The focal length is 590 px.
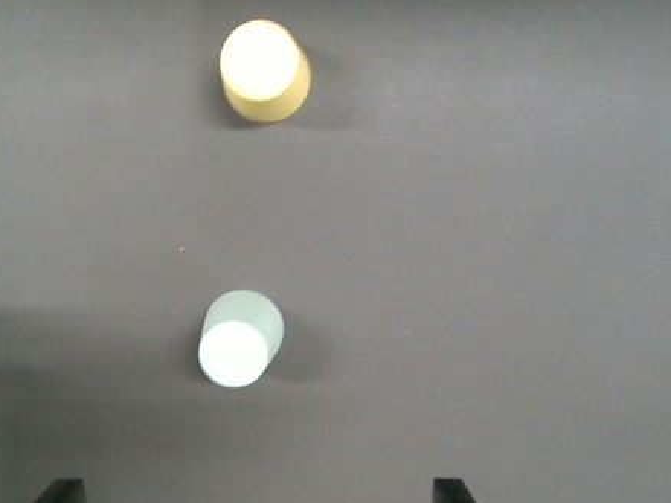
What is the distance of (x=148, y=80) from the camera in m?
0.523

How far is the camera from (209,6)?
51.8cm

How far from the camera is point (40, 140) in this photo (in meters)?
0.524

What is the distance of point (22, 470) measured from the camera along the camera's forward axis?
1.843 ft

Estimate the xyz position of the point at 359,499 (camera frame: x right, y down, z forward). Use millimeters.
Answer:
(24, 250, 583)

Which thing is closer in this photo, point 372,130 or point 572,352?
point 372,130

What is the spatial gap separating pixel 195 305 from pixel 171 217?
0.282 ft

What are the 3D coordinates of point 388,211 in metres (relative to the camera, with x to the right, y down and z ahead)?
(0.047, -0.036, 0.548)

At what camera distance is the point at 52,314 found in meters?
0.544

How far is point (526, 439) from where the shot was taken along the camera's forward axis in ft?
1.910

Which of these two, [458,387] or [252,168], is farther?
[458,387]

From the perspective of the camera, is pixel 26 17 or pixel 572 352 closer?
pixel 26 17

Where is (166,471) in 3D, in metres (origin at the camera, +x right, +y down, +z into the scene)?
(-0.170, 0.222, 0.569)

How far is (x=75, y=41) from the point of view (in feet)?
1.691

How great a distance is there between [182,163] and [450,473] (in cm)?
39.7

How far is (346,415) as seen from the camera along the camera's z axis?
57.1 centimetres

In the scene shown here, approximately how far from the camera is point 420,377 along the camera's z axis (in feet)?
1.868

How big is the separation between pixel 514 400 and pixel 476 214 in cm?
18.5

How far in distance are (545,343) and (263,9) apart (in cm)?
39.9

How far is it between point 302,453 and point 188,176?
0.954ft

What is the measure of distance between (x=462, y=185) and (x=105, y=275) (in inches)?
13.40
